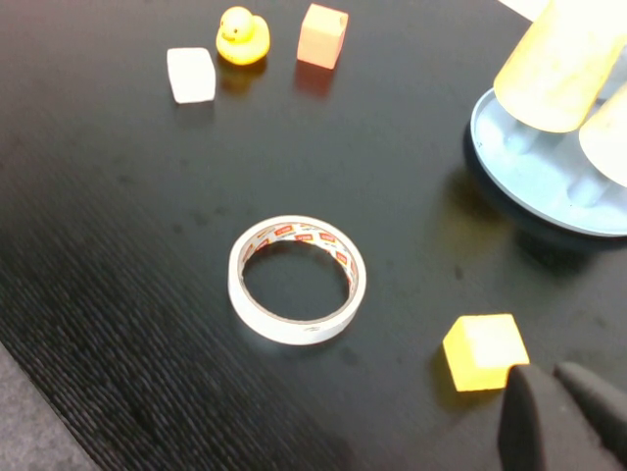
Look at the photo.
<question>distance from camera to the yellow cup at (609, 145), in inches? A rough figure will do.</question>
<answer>I'd say 16 in.</answer>
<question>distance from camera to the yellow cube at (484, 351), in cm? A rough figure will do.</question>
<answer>It's about 34 cm away.</answer>
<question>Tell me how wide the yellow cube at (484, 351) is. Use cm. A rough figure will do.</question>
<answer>Best guess: 5 cm.</answer>
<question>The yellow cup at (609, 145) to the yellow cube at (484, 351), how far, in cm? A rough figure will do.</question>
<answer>That's roughly 18 cm.</answer>
